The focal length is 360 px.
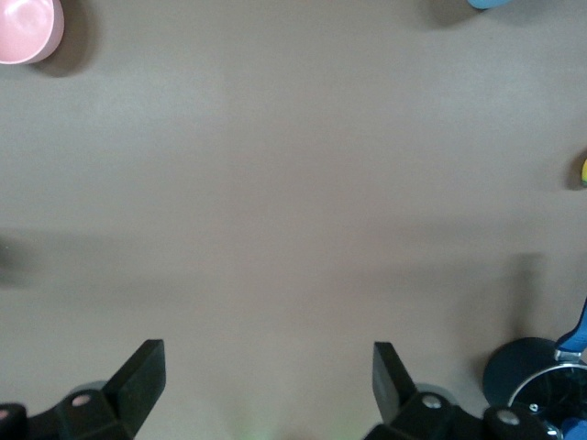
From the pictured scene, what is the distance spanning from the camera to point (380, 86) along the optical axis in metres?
0.51

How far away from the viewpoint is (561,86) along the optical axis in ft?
1.65

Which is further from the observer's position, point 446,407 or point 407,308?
point 407,308

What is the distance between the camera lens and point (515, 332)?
587mm

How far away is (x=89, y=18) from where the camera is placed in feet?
1.61

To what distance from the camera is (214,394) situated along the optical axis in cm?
62.4

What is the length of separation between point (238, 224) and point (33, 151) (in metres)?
0.33

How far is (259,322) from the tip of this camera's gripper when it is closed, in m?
0.44

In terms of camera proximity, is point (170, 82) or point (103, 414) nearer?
point (103, 414)

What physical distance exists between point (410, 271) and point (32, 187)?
0.61 meters

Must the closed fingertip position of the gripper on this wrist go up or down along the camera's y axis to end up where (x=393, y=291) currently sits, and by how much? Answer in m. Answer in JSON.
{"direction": "down", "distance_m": 0.053}

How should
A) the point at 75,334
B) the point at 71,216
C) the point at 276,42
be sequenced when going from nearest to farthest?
the point at 276,42, the point at 71,216, the point at 75,334

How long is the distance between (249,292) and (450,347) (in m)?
0.35

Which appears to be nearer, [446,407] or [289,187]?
[446,407]

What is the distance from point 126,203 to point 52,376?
13.87 inches

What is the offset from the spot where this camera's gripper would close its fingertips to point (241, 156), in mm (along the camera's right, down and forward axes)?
(-70, -157, 367)

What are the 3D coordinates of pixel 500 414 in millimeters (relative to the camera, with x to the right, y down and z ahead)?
(56, 53, 97)

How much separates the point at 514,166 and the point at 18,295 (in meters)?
0.82

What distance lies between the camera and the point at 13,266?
0.58 meters

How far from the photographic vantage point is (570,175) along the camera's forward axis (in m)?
0.53

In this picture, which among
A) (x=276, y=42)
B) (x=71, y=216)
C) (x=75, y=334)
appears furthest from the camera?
(x=75, y=334)

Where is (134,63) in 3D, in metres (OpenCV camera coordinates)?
(-0.231, -0.226, 0.504)

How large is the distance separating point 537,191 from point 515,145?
0.263 ft

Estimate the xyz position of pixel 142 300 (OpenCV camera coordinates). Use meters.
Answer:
(-0.254, 0.131, 0.586)

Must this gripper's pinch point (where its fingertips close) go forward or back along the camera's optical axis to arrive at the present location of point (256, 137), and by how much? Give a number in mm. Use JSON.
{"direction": "forward", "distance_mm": 361}

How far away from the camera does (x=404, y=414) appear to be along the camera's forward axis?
0.10m

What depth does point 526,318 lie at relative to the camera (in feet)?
1.91
